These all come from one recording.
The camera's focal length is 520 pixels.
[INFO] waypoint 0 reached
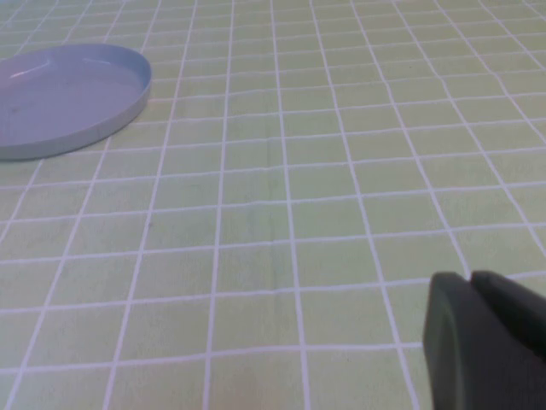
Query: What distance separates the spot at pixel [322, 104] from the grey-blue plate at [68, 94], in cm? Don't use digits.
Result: Twenty-five centimetres.
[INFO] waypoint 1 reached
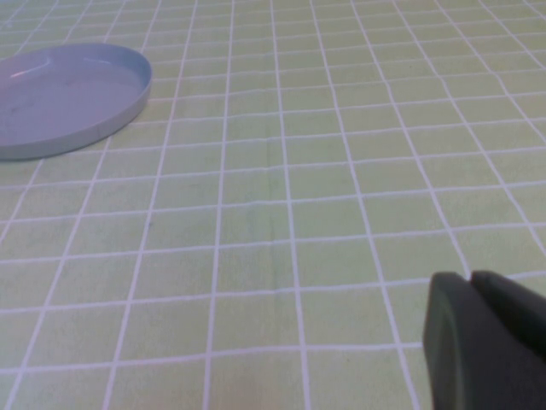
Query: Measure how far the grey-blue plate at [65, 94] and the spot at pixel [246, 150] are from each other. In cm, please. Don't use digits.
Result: Twenty-two centimetres.
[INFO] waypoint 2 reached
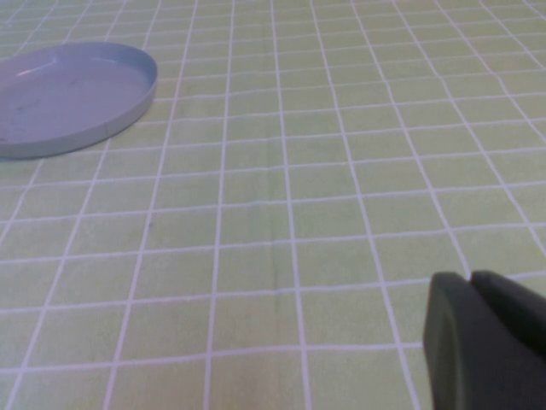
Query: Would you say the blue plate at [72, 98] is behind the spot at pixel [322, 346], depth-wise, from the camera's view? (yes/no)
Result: Yes.
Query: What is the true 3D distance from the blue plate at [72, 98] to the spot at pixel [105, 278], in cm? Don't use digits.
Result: Twenty-six centimetres.
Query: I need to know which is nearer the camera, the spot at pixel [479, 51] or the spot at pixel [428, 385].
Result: The spot at pixel [428, 385].
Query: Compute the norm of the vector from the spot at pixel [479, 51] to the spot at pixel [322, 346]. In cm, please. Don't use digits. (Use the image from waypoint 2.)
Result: Thirty-nine centimetres.
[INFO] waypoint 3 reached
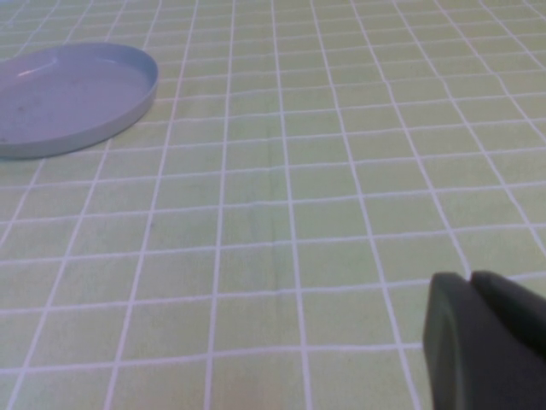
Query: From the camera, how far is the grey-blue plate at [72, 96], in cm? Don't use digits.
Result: Fifty-one centimetres.
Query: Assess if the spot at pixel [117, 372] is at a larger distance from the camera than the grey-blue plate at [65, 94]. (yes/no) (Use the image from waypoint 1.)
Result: No.
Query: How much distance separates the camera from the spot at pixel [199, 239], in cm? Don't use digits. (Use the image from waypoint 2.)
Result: Thirty-four centimetres.
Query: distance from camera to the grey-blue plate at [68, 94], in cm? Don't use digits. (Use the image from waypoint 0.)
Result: Fifty-two centimetres.
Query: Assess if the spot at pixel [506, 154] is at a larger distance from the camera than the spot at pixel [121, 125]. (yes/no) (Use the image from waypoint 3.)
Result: No.
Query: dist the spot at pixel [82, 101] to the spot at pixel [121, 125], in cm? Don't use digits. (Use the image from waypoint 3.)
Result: Eight centimetres.
